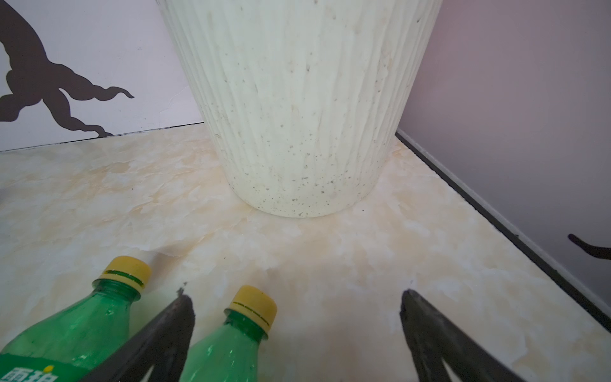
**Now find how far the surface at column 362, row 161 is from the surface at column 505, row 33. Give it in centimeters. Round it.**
23 cm

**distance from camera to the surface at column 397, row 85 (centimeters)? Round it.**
16 cm

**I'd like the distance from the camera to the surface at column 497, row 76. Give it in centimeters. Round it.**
26 cm

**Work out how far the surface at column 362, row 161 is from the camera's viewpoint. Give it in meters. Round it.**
0.20 m

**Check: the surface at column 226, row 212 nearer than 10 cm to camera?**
no

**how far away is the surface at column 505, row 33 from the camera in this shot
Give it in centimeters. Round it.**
24 cm

